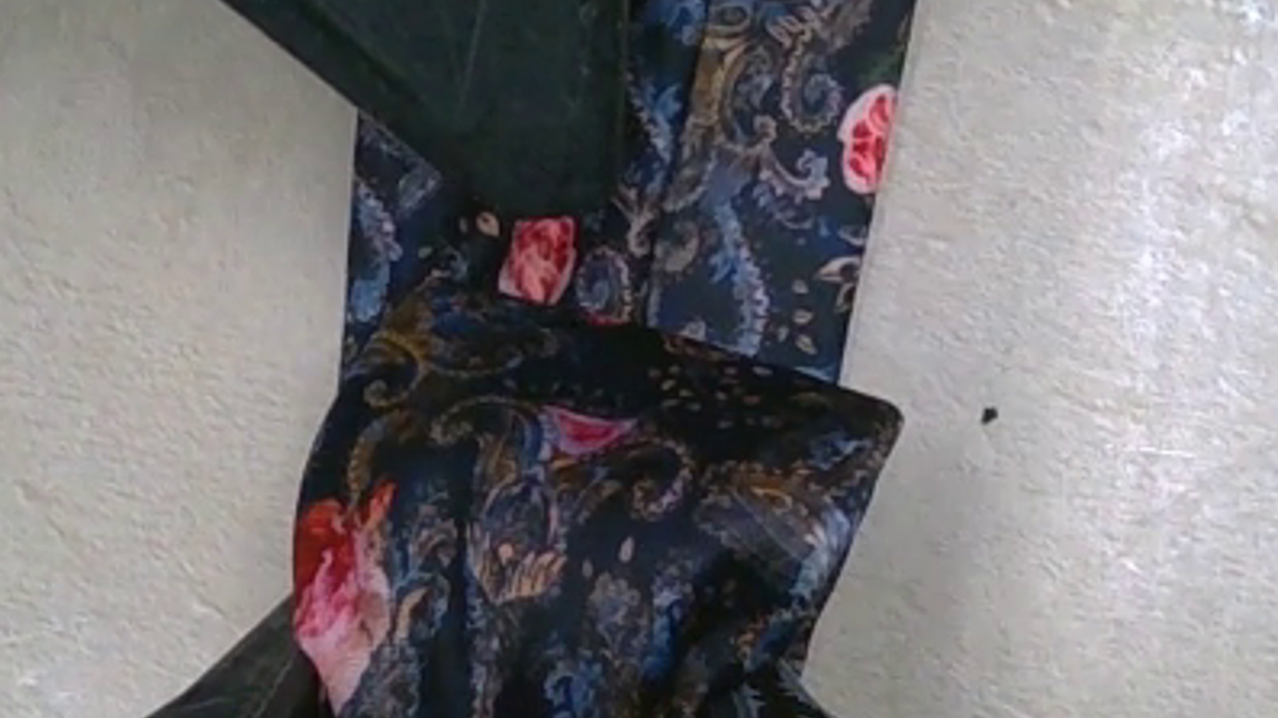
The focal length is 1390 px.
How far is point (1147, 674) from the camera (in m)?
0.158
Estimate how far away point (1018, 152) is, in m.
0.162
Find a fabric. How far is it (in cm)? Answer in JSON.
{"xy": [545, 594], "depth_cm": 12.1}
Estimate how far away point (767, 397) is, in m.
0.132
